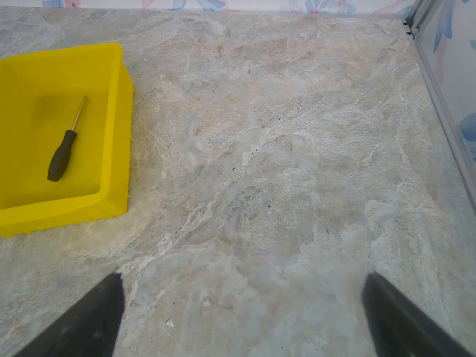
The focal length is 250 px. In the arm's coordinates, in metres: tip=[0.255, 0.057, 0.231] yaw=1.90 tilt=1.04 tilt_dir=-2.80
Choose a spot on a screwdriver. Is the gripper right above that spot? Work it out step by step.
Screwdriver: pixel (61, 157)
Going straight down, the gripper lands at: (247, 305)
Gap right in the image ≈ -0.261 m
Gap up in the image ≈ 0.168 m
Image right, in the arm's axes = (cos(yaw), sin(yaw)) = (cos(1.90), sin(1.90)) = (-0.323, 0.946)
Image up, in the arm's axes = (-sin(yaw), cos(yaw)) = (-0.946, -0.323)
Move = gap right × image right + gap up × image up = -0.261 × (-0.323, 0.946) + 0.168 × (-0.946, -0.323) = (-0.075, -0.301) m
New position = tip + move = (0.255, 0.057) + (-0.075, -0.301) = (0.180, -0.244) m
Distance to move = √((-0.075)² + (-0.301)²) = 0.310 m
Lined up (within 0.02 m)? 0.310 ≥ 0.02, so no
